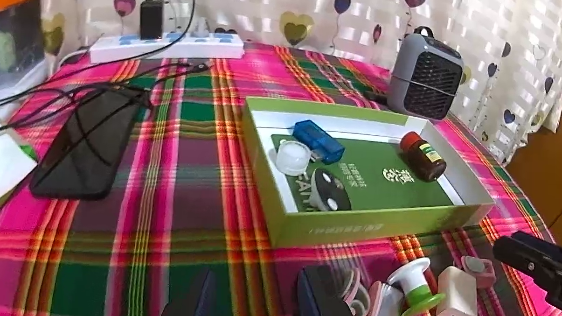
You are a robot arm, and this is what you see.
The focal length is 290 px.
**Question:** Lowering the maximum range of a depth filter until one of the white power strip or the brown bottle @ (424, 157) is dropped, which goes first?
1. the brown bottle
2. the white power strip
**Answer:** 2

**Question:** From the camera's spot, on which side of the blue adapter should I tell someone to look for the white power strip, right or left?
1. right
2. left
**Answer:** 2

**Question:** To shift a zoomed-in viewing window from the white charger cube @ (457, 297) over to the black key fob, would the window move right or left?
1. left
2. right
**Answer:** 1

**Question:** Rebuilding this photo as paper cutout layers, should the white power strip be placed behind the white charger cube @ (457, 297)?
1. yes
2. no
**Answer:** 1

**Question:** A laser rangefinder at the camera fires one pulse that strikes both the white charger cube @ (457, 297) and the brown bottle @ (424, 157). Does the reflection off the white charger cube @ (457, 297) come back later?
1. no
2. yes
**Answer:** 1

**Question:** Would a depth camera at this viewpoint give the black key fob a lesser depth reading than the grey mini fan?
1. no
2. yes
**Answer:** 2

